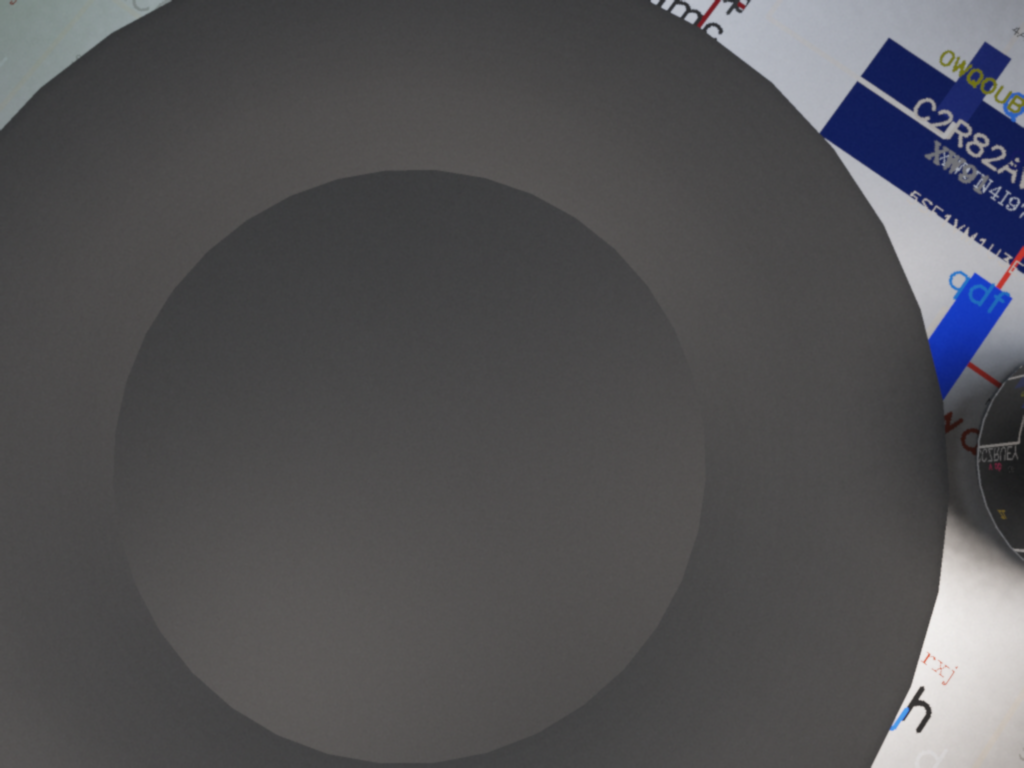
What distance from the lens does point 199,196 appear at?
24.3cm

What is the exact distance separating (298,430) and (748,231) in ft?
0.42

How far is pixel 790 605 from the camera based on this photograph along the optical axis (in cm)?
22.6

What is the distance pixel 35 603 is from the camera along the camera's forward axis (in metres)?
0.23

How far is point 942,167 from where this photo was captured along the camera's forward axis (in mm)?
252

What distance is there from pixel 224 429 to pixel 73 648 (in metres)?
0.07

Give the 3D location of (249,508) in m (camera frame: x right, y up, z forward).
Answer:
(-0.068, -0.032, 0.237)

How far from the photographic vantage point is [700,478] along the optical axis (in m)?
0.24

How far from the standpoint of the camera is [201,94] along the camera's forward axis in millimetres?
241

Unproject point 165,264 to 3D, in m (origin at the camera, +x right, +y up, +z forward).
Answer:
(-0.092, 0.032, 0.243)

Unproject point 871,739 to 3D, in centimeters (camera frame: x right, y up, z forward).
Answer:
(8.5, -8.4, 21.6)

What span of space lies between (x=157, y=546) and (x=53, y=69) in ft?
0.45

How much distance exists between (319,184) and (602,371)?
0.300 ft

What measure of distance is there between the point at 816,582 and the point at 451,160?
0.473 ft

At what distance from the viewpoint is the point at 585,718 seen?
0.23 meters

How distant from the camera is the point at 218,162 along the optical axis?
0.24 m

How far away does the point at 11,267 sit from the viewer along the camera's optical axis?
235mm

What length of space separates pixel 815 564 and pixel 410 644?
10.3 cm
